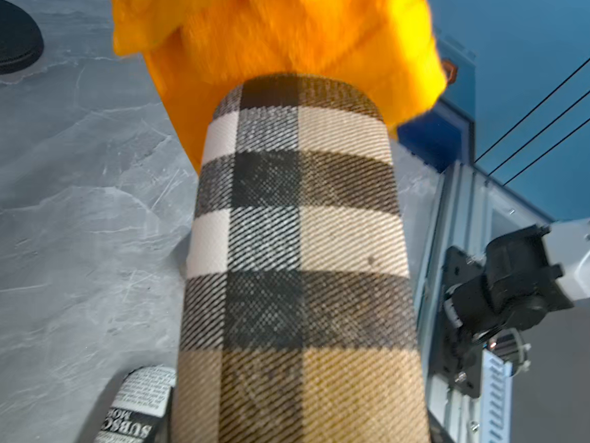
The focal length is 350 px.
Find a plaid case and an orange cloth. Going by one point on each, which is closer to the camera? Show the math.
Plaid case: pixel (301, 430), depth ≈ 6.8 cm
Orange cloth: pixel (223, 22), depth ≈ 11.5 cm
Comparison: 6.8 < 11.5
Closer to the camera: plaid case
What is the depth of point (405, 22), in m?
0.12
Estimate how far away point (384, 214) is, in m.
0.09
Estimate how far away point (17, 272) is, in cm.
30.0
